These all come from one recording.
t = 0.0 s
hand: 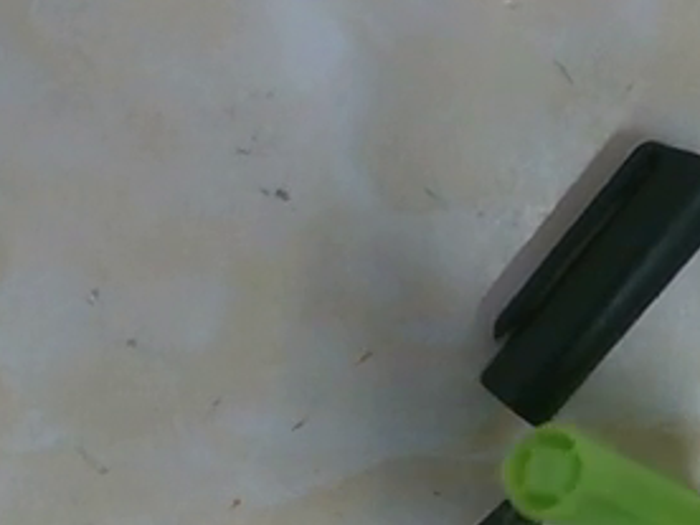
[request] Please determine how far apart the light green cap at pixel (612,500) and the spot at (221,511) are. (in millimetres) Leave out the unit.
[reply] 49
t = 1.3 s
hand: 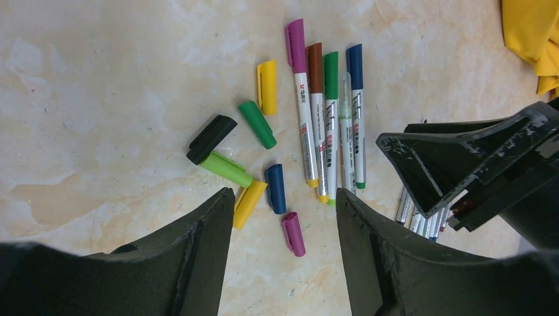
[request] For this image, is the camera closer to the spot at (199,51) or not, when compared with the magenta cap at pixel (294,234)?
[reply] yes
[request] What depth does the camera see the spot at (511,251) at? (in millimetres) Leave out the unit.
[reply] 570
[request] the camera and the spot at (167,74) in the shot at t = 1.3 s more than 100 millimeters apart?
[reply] yes
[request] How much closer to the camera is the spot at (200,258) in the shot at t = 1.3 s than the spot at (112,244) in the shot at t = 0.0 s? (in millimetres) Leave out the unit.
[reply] 47
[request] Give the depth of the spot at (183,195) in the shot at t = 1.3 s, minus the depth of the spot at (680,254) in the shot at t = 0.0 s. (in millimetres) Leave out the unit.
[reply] 68
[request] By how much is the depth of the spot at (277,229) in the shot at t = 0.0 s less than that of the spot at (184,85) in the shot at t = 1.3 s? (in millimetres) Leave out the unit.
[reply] 57
